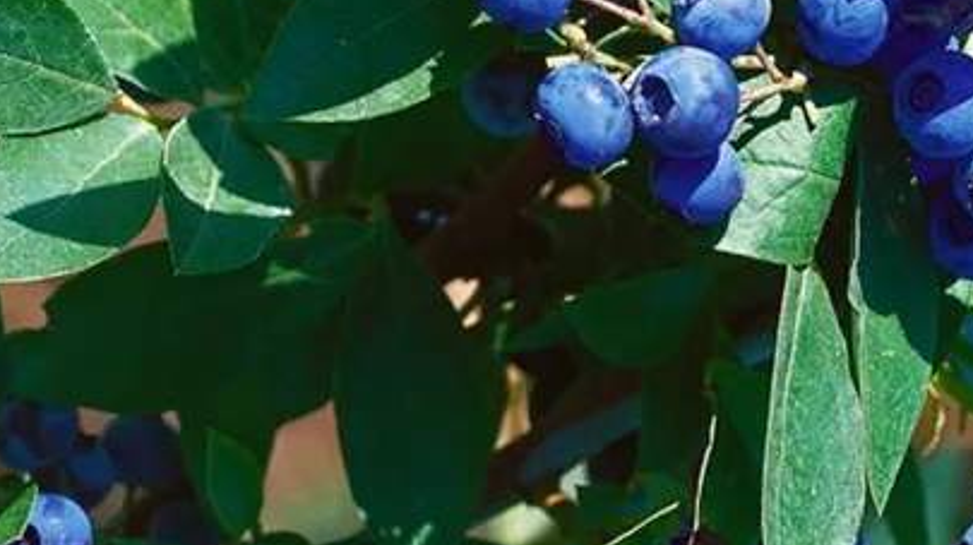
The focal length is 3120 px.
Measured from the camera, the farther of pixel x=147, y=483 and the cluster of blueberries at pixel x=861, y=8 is pixel x=147, y=483.
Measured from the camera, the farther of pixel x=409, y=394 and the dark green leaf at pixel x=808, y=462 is pixel x=409, y=394.
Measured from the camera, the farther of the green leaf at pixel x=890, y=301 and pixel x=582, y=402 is pixel x=582, y=402.
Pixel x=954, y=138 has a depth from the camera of 39.9 centimetres.
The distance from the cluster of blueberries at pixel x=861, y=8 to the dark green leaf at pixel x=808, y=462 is 5.8 centimetres.
